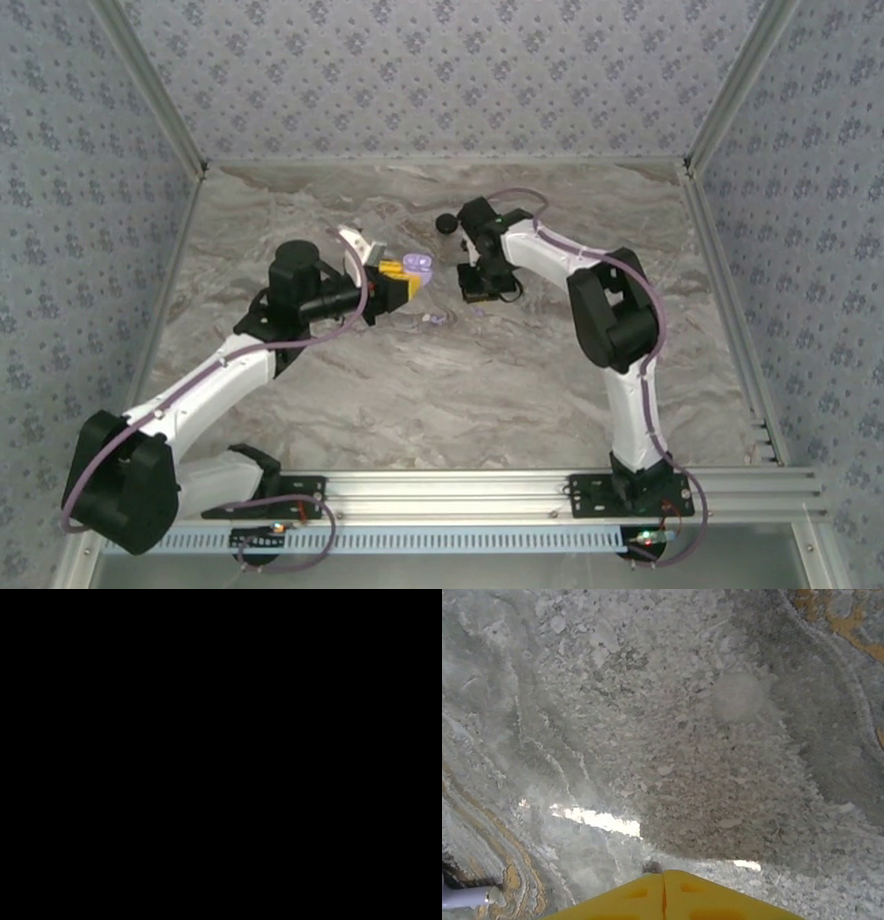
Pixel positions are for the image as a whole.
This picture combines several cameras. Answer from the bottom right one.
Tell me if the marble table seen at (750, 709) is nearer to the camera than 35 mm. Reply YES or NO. NO
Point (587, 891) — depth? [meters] 0.115 m or so.
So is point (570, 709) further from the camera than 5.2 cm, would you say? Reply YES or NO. YES
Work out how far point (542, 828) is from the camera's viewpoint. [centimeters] I'd estimate 11.0 cm.
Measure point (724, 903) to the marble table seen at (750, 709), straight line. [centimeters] Roughly 4.4 cm.
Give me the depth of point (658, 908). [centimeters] Its depth is about 7.0 cm.
